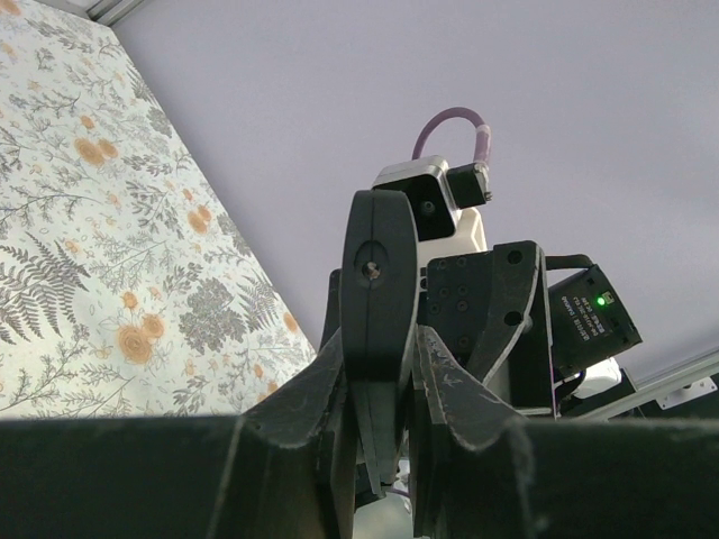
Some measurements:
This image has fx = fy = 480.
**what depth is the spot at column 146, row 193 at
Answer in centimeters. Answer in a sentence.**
The spot at column 146, row 193 appears at a camera distance of 69.8 cm.

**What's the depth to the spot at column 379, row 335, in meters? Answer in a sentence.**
Looking through the camera, the spot at column 379, row 335 is about 0.084 m away.

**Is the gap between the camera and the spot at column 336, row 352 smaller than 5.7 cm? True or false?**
false

